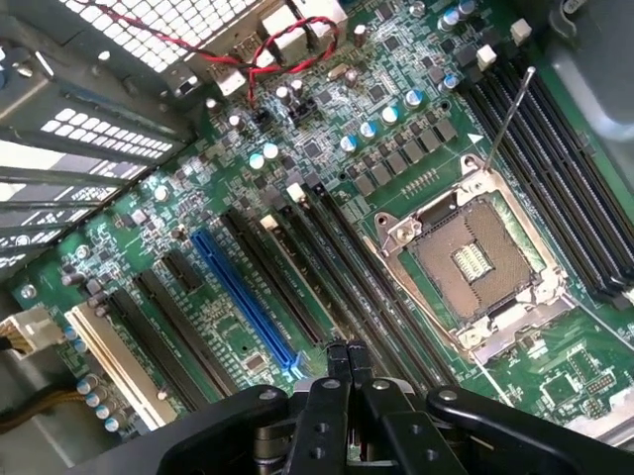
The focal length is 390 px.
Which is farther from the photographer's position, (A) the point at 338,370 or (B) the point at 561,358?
(B) the point at 561,358

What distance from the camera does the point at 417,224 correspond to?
0.212 metres

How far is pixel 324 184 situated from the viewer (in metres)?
0.215

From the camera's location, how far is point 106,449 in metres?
0.227

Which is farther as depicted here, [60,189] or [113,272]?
[113,272]

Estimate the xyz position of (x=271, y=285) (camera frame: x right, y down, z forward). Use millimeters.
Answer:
(-24, 24, 211)

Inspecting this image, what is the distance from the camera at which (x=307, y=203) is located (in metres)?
0.205

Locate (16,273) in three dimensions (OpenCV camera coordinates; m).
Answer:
(-0.176, 0.019, 0.226)

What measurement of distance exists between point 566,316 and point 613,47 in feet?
0.445

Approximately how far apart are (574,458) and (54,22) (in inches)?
6.74

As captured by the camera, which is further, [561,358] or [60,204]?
[561,358]

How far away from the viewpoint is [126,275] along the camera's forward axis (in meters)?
0.225

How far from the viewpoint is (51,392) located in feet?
0.710

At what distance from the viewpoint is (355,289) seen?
219mm

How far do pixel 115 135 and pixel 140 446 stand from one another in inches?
4.75

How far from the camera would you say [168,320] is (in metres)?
0.217

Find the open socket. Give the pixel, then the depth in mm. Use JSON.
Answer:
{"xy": [475, 257], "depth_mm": 215}

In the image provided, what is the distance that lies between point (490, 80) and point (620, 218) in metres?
0.101
